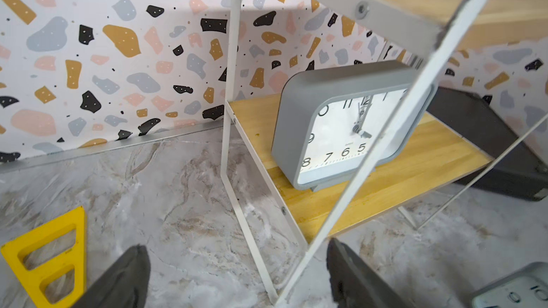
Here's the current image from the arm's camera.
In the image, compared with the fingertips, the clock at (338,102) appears higher.
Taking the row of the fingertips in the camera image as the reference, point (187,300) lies below it.
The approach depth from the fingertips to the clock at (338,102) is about 105 mm.
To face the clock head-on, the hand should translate 76 mm right and 18 mm up.
